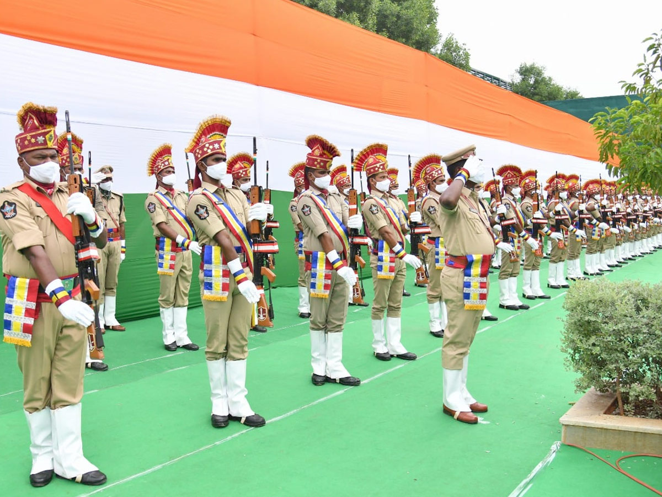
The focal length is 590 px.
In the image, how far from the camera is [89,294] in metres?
3.85

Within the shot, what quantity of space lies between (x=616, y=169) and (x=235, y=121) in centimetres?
688

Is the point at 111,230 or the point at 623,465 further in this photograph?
the point at 111,230

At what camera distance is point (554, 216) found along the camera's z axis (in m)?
11.9

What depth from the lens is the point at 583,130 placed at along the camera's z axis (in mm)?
23562

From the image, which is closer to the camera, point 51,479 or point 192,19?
point 51,479

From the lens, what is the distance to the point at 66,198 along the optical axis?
12.5ft

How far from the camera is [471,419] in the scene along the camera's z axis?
4578 mm

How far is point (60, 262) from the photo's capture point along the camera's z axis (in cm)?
359

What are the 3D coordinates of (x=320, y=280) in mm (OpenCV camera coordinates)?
(-96, 305, 5535)

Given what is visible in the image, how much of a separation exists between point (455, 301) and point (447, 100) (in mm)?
11564

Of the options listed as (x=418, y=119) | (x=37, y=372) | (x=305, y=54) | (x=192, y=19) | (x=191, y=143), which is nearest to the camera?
(x=37, y=372)

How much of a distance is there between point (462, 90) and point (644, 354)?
12896 mm

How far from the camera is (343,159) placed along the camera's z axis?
11.9 meters

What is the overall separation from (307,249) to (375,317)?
4.10 feet

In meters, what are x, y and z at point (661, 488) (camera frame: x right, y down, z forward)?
(1.95, 1.42, 3.46)

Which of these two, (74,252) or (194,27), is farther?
(194,27)

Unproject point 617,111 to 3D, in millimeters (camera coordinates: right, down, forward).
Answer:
(1856, -886, 3799)

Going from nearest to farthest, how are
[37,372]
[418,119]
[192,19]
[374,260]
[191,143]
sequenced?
1. [37,372]
2. [191,143]
3. [374,260]
4. [192,19]
5. [418,119]

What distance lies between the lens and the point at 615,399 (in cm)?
438

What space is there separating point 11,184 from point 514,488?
3.59 metres

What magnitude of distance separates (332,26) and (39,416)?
9.99 metres

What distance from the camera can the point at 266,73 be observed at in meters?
10.3
